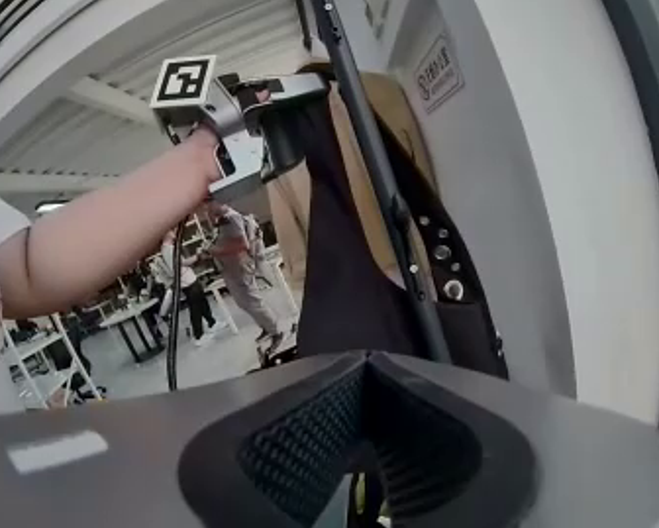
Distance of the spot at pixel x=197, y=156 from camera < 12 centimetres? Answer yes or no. no
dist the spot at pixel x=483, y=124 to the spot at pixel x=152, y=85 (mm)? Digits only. 3237
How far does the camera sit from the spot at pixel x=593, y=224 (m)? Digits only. 0.326
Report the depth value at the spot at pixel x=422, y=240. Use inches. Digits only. 12.9
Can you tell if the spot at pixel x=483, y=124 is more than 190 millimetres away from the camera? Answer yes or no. yes
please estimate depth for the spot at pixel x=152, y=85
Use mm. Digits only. 2446
